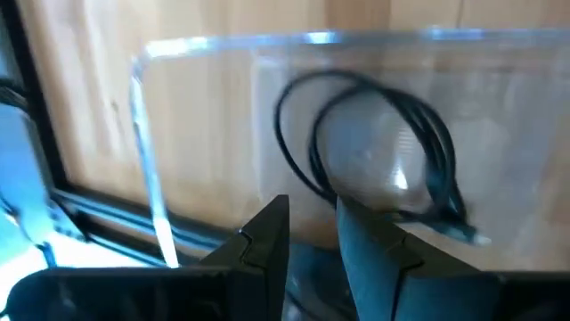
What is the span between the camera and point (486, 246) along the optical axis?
215mm

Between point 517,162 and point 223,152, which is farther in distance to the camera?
point 223,152

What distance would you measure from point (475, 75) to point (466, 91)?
11 millimetres

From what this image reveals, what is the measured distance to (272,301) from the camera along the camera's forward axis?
0.238 feet

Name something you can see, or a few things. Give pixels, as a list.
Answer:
- clear tray [223,53]
- black cable [374,152]

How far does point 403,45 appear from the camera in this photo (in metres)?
0.190

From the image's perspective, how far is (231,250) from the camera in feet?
0.214

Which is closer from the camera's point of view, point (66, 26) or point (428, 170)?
point (428, 170)

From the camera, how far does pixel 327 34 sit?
0.670ft

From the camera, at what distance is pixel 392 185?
0.225 meters

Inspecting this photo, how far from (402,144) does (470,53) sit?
0.071m

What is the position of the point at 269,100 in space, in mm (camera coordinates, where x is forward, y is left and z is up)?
(237, 14, 52)

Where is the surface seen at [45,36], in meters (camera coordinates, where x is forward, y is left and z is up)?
(0.301, 0.254, 0.134)

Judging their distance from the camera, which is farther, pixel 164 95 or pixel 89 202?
pixel 89 202

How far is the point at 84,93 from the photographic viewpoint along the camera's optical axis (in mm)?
310

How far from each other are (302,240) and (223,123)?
0.131 m

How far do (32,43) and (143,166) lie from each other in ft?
0.590

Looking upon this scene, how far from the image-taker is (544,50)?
0.166 m
